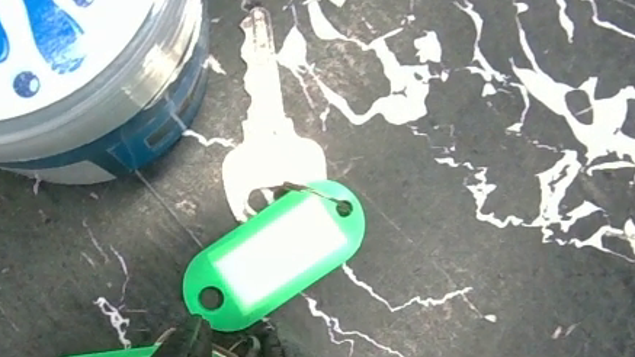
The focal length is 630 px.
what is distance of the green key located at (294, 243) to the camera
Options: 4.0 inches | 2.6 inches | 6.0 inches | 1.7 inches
6.0 inches
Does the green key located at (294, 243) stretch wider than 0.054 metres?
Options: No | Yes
No
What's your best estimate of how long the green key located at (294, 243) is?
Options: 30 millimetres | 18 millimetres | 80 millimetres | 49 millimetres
49 millimetres
